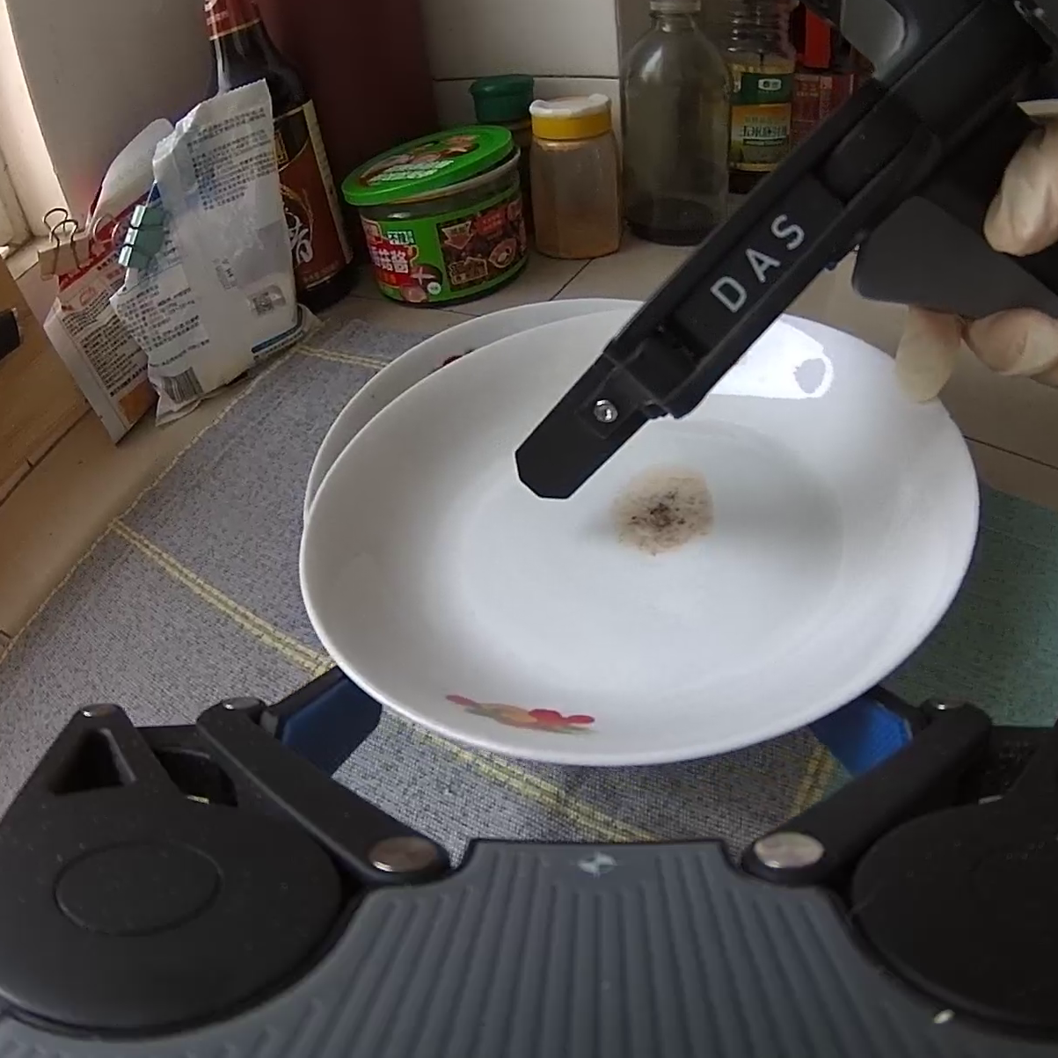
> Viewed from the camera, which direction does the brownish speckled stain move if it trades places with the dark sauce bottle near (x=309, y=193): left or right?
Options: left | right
left
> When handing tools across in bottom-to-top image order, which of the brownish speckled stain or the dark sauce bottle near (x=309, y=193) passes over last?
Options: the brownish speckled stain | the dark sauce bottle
the dark sauce bottle
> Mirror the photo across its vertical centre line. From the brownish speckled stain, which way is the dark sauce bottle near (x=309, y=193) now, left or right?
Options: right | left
right
